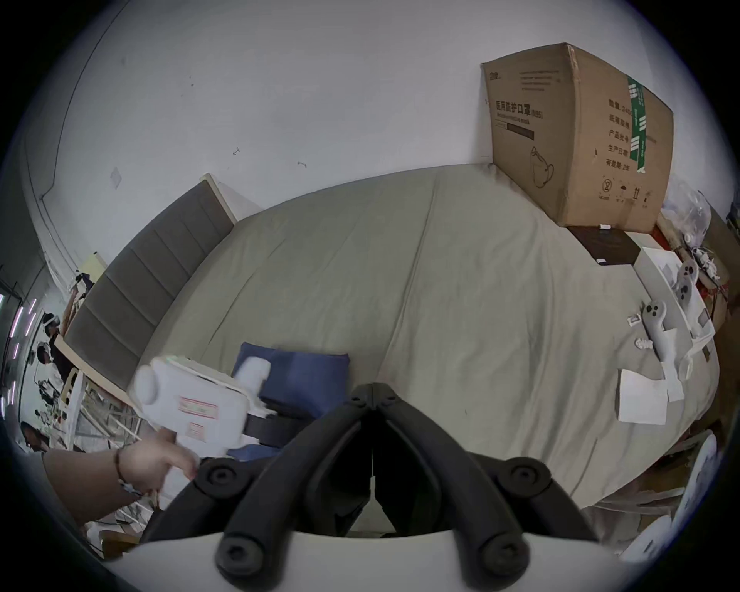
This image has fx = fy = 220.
[request] What's the z-distance of pixel (438, 438) from the camera? (in millimetres)
[reply] 61 millimetres
[request] What's the z-distance of pixel (347, 266) from the camera? (in millimetres)
[reply] 507 millimetres
[request] What's the z-distance of pixel (412, 375) from the camera? (in millimetres)
[reply] 299 millimetres
[request] What's the z-distance of pixel (542, 395) from the camera? (in millimetres)
[reply] 218 millimetres
